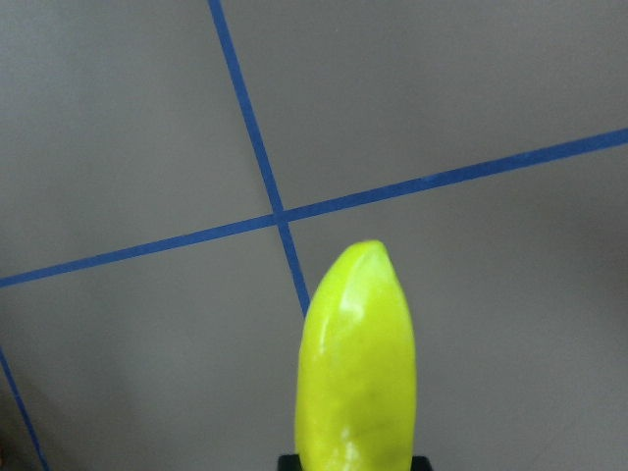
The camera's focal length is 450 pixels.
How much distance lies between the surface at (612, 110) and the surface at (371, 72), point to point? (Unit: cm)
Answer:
Approximately 16.1 cm.
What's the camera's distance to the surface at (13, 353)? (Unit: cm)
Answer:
Approximately 52.6 cm.
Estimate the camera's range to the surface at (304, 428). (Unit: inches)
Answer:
Approximately 5.4 in.
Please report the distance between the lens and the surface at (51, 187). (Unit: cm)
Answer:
Approximately 45.2 cm.
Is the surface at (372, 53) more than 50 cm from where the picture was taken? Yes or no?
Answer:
No.
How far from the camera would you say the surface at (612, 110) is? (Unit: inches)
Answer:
Approximately 11.5 in.
